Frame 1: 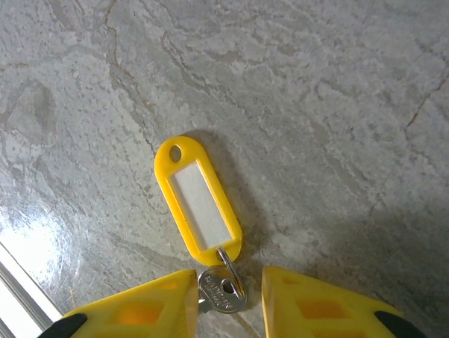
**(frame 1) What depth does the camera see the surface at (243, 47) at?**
around 94 millimeters

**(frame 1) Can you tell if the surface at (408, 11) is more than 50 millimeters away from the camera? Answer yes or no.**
yes

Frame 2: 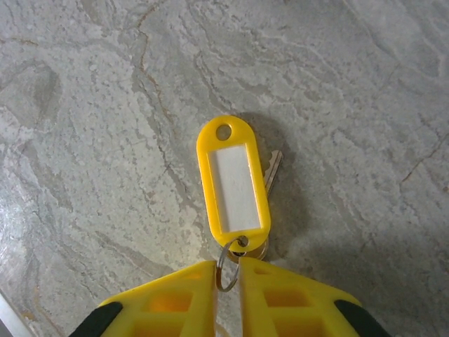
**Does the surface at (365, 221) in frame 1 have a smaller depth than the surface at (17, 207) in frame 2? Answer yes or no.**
yes

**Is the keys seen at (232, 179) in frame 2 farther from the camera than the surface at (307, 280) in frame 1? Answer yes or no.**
yes

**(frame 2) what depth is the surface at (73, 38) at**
around 116 millimeters

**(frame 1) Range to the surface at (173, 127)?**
around 106 millimeters

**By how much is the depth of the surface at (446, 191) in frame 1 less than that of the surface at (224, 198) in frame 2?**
25 millimeters

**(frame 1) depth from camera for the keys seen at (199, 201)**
around 103 millimeters

